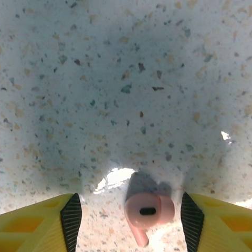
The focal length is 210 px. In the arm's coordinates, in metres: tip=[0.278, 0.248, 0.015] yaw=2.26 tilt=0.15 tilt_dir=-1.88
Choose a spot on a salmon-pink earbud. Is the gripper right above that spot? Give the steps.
Salmon-pink earbud: pixel (146, 210)
Where the gripper would land: (130, 204)
Offset right in the image ≈ 0.007 m
Offset up in the image ≈ 0.002 m
Image right, in the arm's axes = (cos(yaw), sin(yaw)) = (cos(2.26), sin(2.26)) = (-0.636, 0.772)
Image up, in the arm's axes = (-sin(yaw), cos(yaw)) = (-0.772, -0.636)
Move = offset right × image right + offset up × image up = 0.007 × (-0.636, 0.772) + 0.002 × (-0.772, -0.636) = (-0.006, 0.004) m
Target = tip + move = (0.278, 0.248) + (-0.006, 0.004) = (0.272, 0.252) m
Distance to move = √((-0.006)² + 0.004²) = 0.007 m
Lined up (within 0.02 m)? 0.007 < 0.02, so yes
